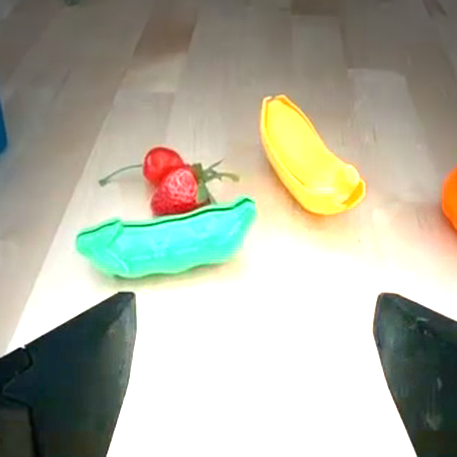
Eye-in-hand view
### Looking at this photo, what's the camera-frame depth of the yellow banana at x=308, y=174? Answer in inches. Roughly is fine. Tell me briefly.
That's 10 inches.

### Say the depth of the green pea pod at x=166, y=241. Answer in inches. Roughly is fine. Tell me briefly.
It's roughly 9 inches from the lens.

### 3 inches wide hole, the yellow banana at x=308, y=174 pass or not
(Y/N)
Y.

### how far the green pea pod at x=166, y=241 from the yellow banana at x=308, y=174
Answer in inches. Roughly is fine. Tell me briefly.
Looks like 4 inches.

